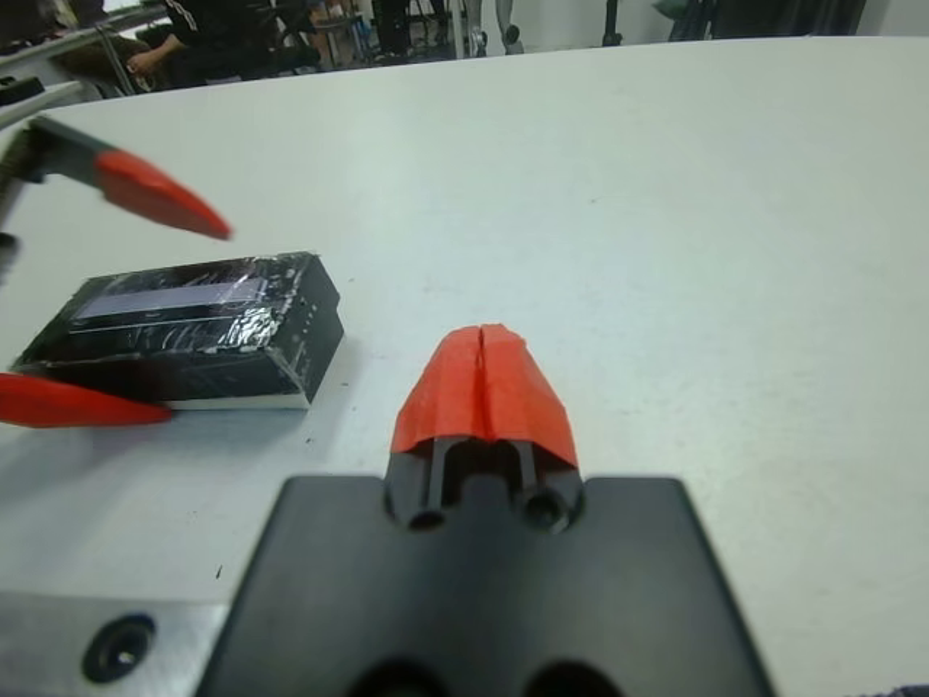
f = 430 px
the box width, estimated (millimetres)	54
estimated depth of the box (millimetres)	149
